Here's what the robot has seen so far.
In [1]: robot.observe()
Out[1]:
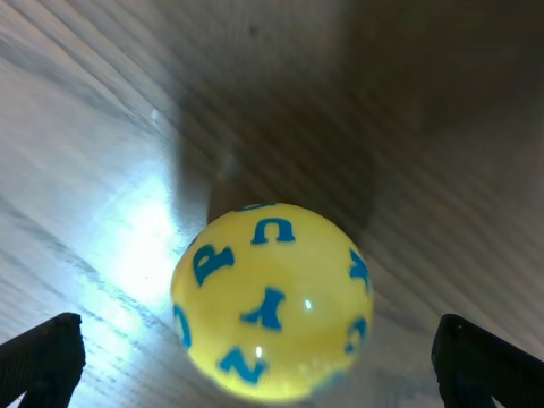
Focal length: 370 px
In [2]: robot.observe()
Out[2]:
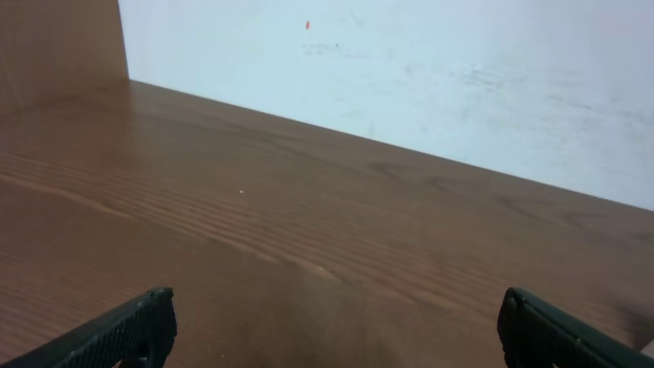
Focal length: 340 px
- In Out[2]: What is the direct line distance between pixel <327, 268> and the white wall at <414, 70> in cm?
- It's about 35.9 centimetres.
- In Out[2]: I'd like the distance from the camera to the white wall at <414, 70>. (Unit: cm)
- I'd say 53.6 centimetres.
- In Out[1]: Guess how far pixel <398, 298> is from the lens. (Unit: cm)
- 16.8 centimetres from the camera.
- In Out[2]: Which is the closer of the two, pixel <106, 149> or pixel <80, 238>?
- It's pixel <80, 238>.
